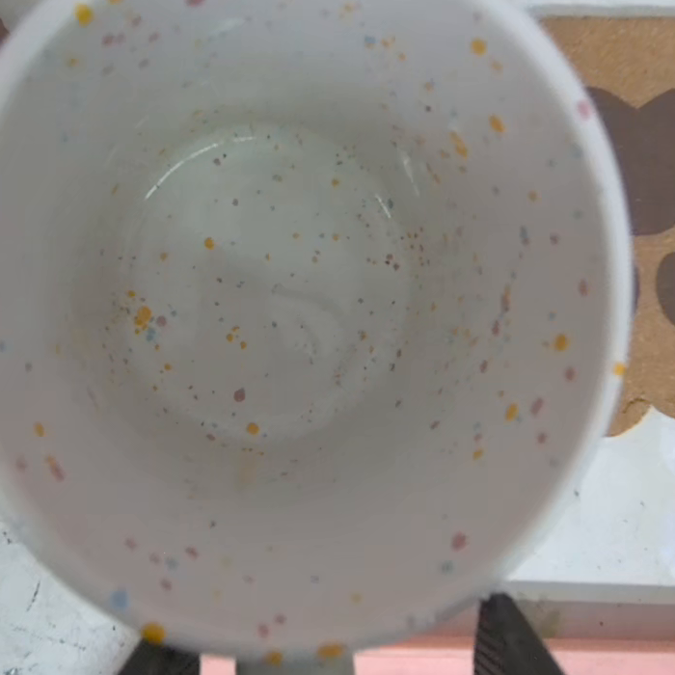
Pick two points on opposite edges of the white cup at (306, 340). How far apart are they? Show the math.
True size ≈ 8.8 cm
Edges: (23, 540), (603, 131)
Apparent size = √((603 - 23)² + (540 - 131)²) = 710 px
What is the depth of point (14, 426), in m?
0.083
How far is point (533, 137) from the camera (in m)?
0.096
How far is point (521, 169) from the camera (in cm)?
10.3
